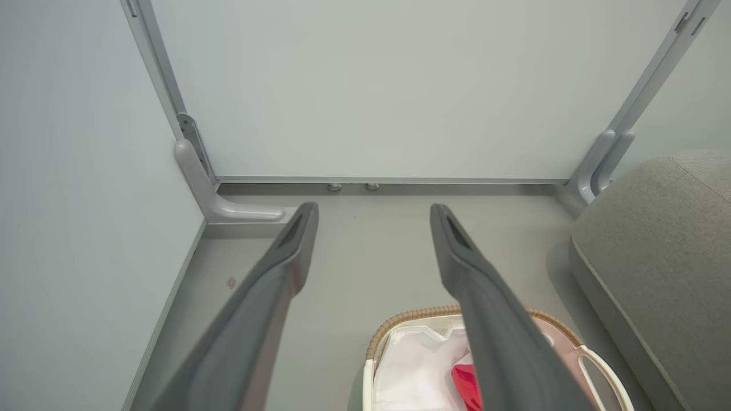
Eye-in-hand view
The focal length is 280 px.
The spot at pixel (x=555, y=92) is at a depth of fifty-eight centimetres.
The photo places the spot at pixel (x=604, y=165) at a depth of seventy-two centimetres.
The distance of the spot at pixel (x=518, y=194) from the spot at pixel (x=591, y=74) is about thirty-five centimetres.
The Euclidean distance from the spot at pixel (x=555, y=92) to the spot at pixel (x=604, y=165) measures thirty-one centimetres.
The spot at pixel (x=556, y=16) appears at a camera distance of forty-eight centimetres.
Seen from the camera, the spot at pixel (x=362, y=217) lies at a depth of seventy centimetres.
